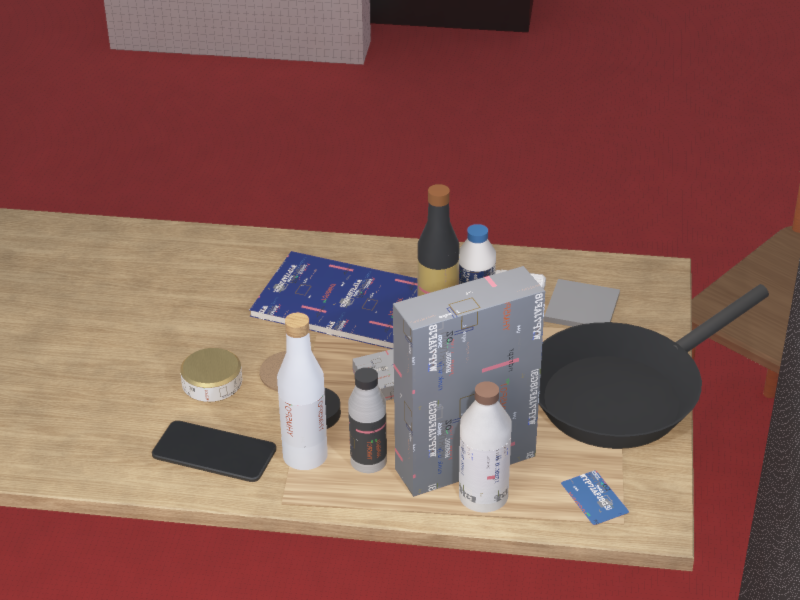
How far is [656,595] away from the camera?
3162 mm

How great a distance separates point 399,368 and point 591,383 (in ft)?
1.227

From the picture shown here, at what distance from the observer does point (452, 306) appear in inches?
76.45

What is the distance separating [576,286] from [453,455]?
0.457 metres

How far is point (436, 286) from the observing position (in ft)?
7.528

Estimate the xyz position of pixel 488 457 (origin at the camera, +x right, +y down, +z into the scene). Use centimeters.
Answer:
(11.1, 19.7, 199.8)

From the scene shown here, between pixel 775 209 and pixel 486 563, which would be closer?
pixel 486 563

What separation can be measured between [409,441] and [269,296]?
45.9 centimetres

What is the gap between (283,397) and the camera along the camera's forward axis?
2.055 metres

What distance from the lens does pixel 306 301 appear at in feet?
7.831

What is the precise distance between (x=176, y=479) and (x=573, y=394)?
1.836 feet

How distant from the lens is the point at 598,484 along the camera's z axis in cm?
209.5

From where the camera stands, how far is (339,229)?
415.2 centimetres

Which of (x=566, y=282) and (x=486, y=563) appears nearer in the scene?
(x=566, y=282)

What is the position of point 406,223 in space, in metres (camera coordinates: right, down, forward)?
(0.017, -0.199, 4.170)

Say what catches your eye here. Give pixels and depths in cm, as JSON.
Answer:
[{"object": "card", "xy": [594, 497], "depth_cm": 207.6}, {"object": "tile", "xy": [581, 303], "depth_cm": 238.2}]

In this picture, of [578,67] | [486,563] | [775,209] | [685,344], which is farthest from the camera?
[578,67]

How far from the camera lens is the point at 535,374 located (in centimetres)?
204.5
